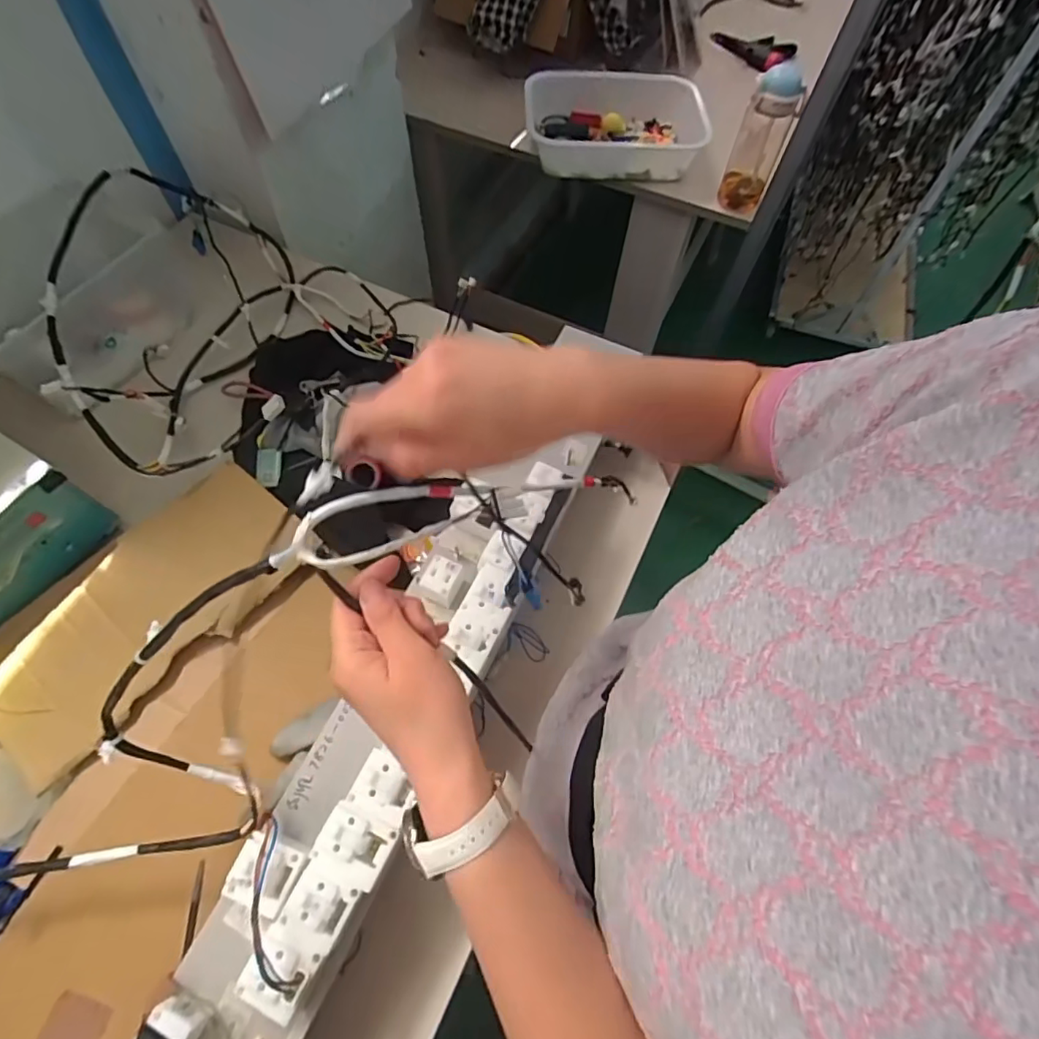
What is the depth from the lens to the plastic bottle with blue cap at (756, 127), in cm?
93.1
